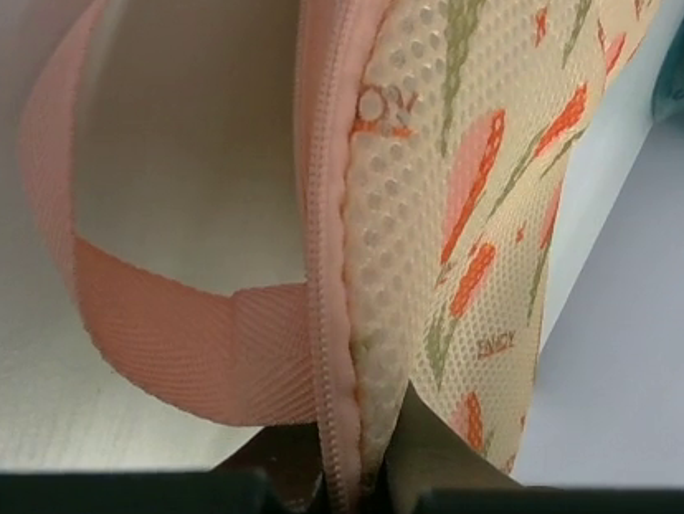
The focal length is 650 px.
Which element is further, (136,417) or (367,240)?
(136,417)

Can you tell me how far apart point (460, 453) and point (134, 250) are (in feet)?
0.26

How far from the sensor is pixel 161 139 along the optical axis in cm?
12.5

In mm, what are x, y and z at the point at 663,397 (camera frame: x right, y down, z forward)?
(390, 170, 763)

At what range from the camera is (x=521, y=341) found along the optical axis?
210 mm

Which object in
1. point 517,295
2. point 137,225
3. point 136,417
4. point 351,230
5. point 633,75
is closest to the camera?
point 351,230

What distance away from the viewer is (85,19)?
9.8cm

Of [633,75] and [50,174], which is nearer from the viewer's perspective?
[50,174]

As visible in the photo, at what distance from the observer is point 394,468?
0.08m

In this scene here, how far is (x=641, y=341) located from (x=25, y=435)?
2.556 ft

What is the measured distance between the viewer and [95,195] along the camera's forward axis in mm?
118

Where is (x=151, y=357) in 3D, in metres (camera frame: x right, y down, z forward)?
(-0.032, 0.017, 0.110)

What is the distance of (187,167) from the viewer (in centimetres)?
13.5

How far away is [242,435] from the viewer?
205mm

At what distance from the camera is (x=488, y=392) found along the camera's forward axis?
197 mm

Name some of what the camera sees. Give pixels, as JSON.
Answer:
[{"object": "laundry bag", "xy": [488, 159]}]

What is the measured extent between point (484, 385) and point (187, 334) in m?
0.11

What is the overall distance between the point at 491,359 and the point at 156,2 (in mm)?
137
